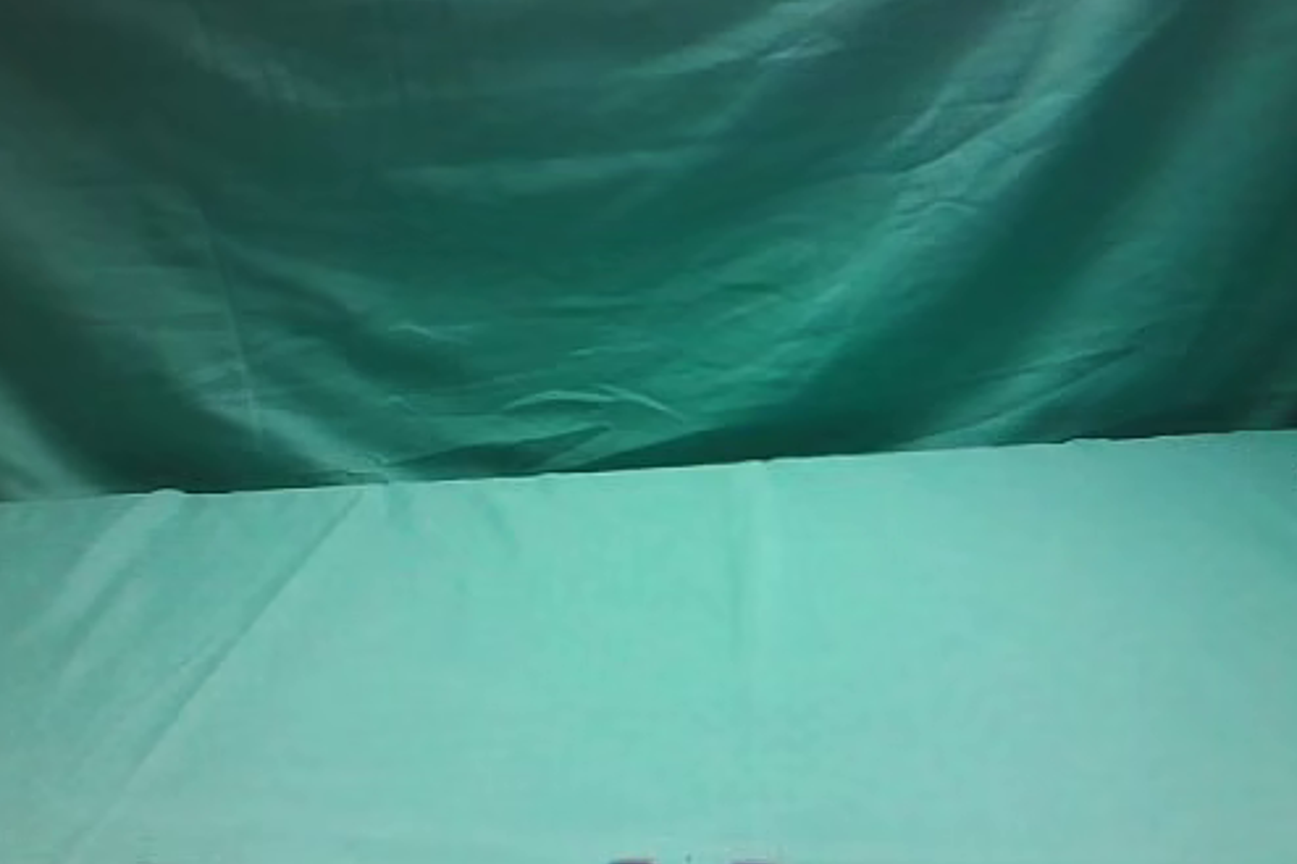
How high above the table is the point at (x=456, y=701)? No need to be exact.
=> It's 0 cm up.
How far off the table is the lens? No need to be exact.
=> It's 26 cm up.
